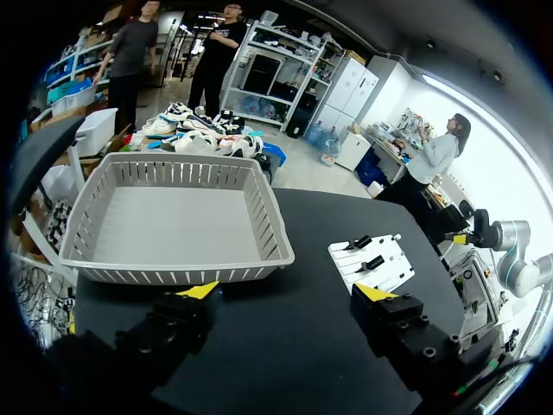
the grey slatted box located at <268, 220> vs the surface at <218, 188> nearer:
The grey slatted box located at <268, 220>
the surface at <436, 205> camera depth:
2.03 meters
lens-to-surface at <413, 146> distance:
2.68 meters
